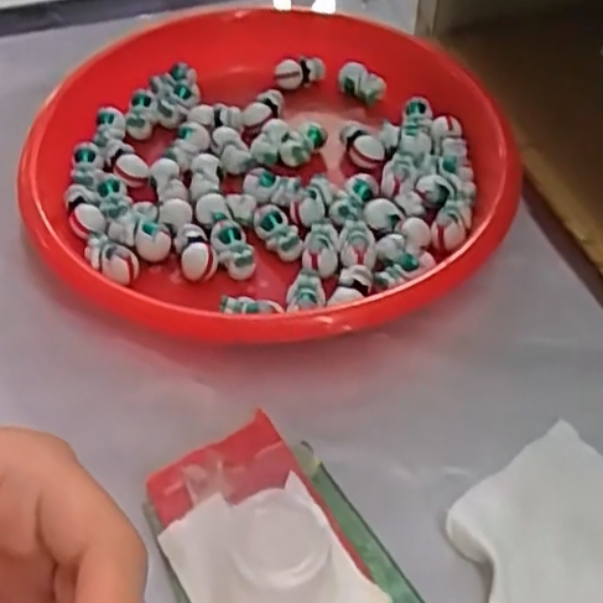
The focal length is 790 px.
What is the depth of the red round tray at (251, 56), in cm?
33.7
